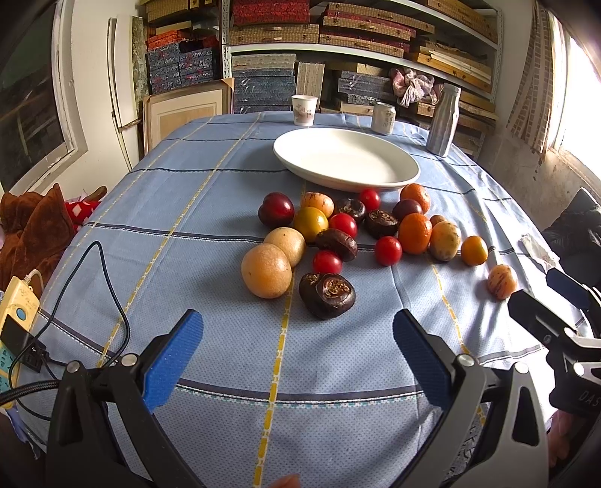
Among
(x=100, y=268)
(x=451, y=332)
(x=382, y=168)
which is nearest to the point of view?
(x=451, y=332)

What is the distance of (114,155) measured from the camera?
1.012 metres

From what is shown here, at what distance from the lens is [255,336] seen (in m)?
0.169

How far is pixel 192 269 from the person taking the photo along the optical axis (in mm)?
220

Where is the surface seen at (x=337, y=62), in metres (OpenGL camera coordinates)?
(0.258, 1.190, -1.118)

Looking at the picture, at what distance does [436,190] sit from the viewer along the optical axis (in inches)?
14.36

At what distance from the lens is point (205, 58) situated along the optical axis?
103.3cm

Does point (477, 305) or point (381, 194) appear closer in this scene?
point (477, 305)

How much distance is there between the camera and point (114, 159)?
3.360ft

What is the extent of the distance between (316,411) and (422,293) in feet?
0.487

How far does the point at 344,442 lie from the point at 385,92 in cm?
163.1

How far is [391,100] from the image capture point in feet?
3.906

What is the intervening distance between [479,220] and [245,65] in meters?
1.471

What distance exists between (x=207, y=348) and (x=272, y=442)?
0.286 ft

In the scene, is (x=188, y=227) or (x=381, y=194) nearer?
(x=188, y=227)

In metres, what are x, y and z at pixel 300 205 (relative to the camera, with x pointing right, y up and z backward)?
(0.004, 0.051, -0.277)

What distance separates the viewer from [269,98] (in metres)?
1.240
